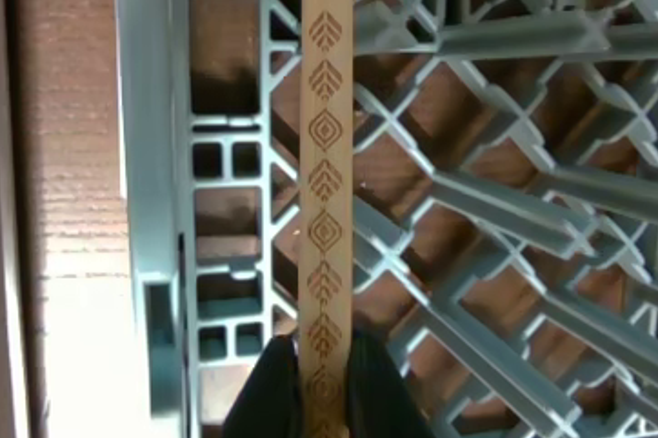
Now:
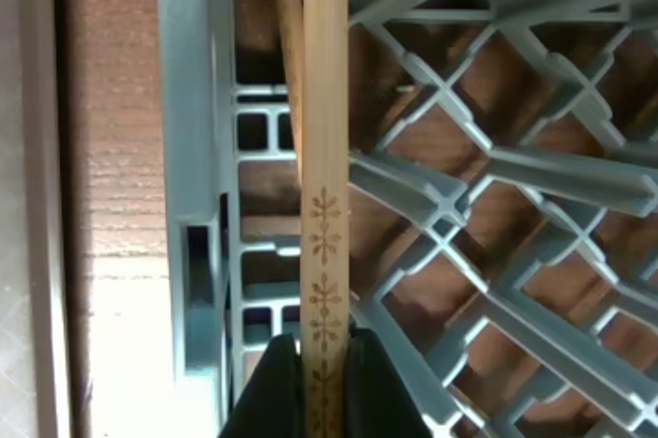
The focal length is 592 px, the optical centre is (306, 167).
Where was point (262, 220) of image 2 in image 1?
[216, 240]
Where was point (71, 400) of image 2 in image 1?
[30, 417]
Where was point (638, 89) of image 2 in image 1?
[569, 111]
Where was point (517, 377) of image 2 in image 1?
[453, 380]
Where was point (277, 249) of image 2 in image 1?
[231, 272]
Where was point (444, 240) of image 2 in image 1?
[391, 256]
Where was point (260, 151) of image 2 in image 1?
[215, 178]
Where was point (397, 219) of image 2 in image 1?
hidden
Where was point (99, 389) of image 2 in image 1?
[56, 405]
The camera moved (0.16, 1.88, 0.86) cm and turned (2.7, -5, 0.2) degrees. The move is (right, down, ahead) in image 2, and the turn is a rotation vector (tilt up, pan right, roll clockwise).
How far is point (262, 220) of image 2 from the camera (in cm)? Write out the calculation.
Match in image 1: (216, 240)
Lens distortion: small
Corrected for the turn = (216, 240) rotated by (-2.7, 5, -0.2) degrees = (268, 268)
Disparity in y = 268 - 220 = 48 px
Pixels from centre = 268 - 167 = 101 px
Depth = (focal length * move down - pixels from centre * move ahead) / disparity = (592 * 1.88 - 101 * 0.86) / 48 = (1112.96 - 86.86) / 48 = 1026.1 / 48 = 21.4 cm
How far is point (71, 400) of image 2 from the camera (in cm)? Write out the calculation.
Match in image 1: (30, 417)
Lens distortion: small
Corrected for the turn = (30, 417) rotated by (-2.7, 5, -0.2) degrees = (86, 442)
Disparity in y = 442 - 400 = 42 px
Pixels from centre = 442 - 167 = 275 px
Depth = (focal length * move down - pixels from centre * move ahead) / disparity = (592 * 1.88 - 275 * 0.86) / 42 = (1112.96 - 236.5) / 42 = 876.46 / 42 = 20.9 cm
